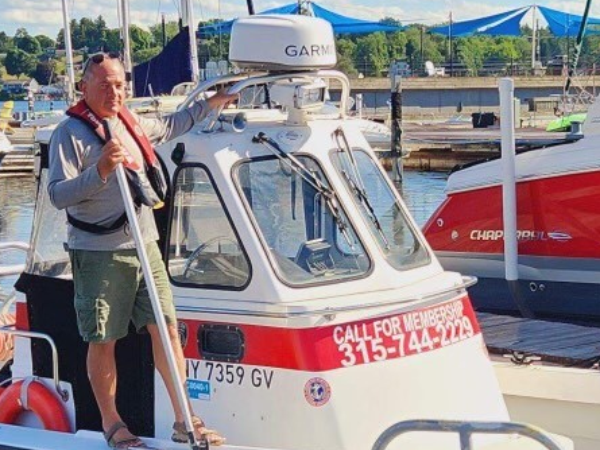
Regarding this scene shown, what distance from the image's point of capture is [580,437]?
289 inches

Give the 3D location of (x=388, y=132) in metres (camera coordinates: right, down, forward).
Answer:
(0.70, -0.72, 10.71)

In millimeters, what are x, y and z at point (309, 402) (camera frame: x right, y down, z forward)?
(43, 817, 6245)

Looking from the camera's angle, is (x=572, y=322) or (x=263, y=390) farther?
(x=572, y=322)

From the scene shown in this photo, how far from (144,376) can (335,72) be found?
1.80 m

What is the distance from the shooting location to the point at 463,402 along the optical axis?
21.8ft

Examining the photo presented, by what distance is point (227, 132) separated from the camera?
22.1 ft

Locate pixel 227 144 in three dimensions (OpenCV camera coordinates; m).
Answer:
(-0.35, -0.39, 6.67)

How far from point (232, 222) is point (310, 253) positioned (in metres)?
0.41

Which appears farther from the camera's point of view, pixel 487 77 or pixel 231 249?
pixel 487 77

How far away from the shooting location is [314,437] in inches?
246

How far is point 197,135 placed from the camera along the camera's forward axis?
672 cm

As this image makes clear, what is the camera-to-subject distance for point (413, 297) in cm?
664

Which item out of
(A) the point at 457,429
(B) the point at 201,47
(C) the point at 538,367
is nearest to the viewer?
(A) the point at 457,429

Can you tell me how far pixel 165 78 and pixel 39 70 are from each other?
4.48 ft

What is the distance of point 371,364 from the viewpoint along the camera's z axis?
636cm

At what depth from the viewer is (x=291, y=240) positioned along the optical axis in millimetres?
6621

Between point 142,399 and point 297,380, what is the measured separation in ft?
3.13

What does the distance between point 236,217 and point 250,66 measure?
0.78 m

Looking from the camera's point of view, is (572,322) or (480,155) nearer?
(572,322)

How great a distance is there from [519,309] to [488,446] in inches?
201

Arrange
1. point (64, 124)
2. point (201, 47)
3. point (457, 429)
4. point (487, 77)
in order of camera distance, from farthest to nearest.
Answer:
point (487, 77), point (201, 47), point (64, 124), point (457, 429)

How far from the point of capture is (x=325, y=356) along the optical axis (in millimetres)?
6245
